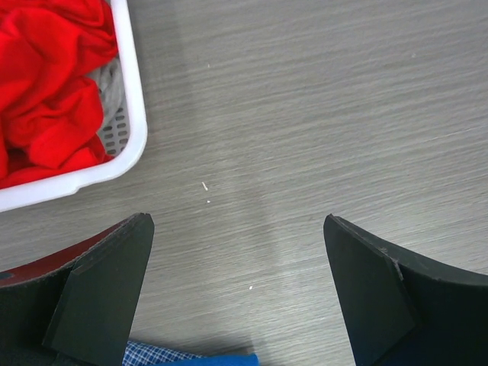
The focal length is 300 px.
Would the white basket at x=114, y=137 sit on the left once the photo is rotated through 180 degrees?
no

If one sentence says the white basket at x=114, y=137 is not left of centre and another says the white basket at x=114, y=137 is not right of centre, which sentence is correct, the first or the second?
the second

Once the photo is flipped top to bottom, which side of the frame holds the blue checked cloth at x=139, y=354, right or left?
left

